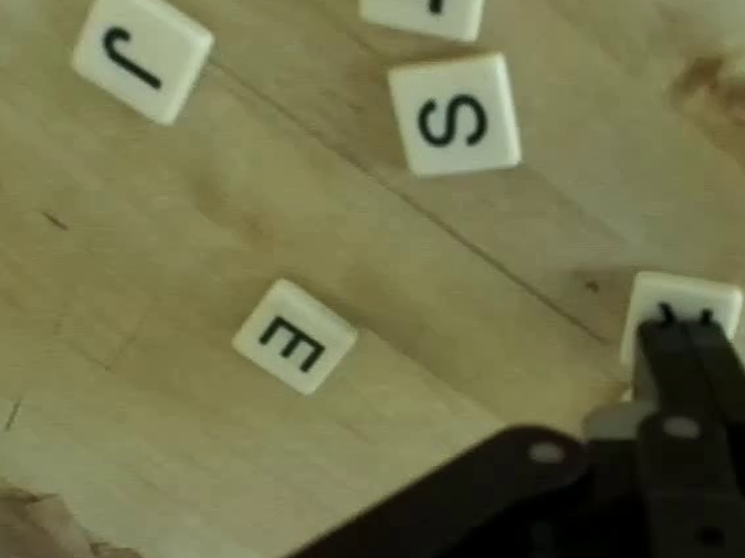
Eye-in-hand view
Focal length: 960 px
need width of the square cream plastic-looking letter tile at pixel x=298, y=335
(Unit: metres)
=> 0.018 metres
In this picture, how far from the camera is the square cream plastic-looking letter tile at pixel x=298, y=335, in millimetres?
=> 183 millimetres
